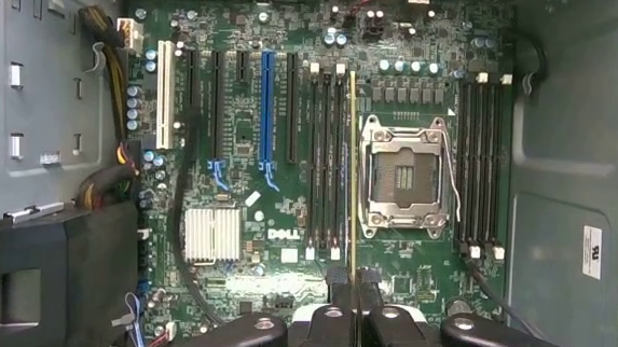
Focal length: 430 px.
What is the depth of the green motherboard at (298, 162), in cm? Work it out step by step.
Physical size ≈ 30.5 cm
Edges: (144, 168), (509, 155)
Apparent size = √((509 - 144)² + (168 - 155)²) = 365 px
Distance = focal length × physical size / apparent size = 430 × 30.5 / 365 = 35.9 cm
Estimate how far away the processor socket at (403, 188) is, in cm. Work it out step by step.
Physical size ≈ 8.4 cm
Edges: (403, 127), (403, 227)
Apparent size = 227 - 127 = 100 px
Distance = focal length × physical size / apparent size = 430 × 8.4 / 100 = 36.1 cm
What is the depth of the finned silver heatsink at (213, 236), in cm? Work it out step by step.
Physical size ≈ 4.7 cm
Edges: (213, 209), (213, 264)
Apparent size = 264 - 209 = 55 px
Distance = focal length × physical size / apparent size = 430 × 4.7 / 55 = 36.7 cm
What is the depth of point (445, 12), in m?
0.358
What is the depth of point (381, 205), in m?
0.355
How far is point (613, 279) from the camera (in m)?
0.233
